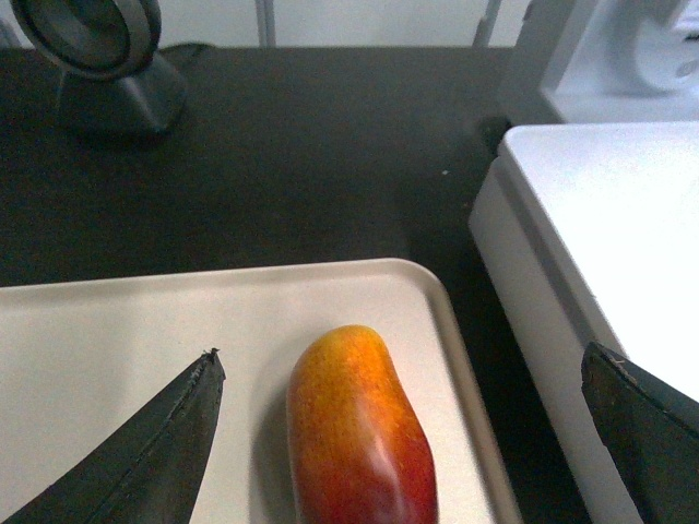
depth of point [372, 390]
187mm.
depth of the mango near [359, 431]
172mm.
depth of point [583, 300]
182mm.
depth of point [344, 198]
336mm.
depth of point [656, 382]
82mm.
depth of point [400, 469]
167mm.
